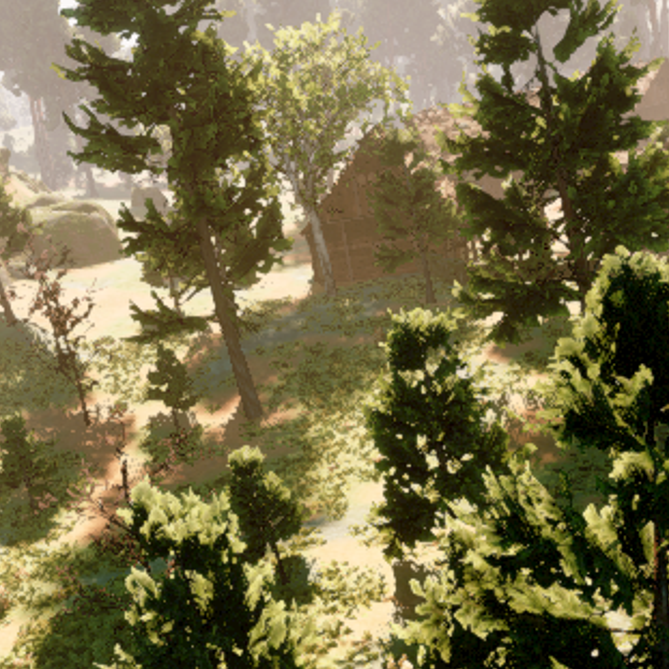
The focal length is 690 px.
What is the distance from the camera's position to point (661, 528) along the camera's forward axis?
3.99 m

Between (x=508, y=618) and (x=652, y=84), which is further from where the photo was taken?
(x=652, y=84)

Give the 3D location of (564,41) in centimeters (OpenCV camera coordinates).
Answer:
(605, -780, 1821)

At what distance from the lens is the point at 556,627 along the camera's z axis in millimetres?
5263

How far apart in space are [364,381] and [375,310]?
7041 millimetres

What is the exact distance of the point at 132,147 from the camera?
2335 centimetres

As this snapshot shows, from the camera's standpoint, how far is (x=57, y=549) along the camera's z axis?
21.3 m

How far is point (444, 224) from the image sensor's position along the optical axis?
108 feet

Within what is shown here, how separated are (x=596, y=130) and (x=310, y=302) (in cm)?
2252

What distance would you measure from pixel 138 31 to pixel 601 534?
20628 millimetres

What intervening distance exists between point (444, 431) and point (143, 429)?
1903 cm

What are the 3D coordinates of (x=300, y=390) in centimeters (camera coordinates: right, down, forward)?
(-154, 228, 2923)

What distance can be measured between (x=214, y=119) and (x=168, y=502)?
53.7 ft

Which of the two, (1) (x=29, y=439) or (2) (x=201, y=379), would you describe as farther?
(2) (x=201, y=379)

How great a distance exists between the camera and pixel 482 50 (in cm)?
1933

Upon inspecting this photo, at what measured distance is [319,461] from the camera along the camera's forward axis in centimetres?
2451

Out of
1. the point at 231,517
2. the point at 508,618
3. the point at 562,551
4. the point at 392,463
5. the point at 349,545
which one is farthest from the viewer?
the point at 349,545

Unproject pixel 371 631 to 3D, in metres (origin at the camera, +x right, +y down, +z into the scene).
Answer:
(0.69, 5.96, 14.40)

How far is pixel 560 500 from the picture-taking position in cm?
1819

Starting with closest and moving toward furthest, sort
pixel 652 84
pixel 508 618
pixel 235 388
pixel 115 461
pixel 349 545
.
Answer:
pixel 508 618
pixel 349 545
pixel 115 461
pixel 235 388
pixel 652 84

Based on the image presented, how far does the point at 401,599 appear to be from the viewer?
15236mm

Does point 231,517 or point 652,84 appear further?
point 652,84

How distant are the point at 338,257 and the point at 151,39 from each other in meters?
21.2
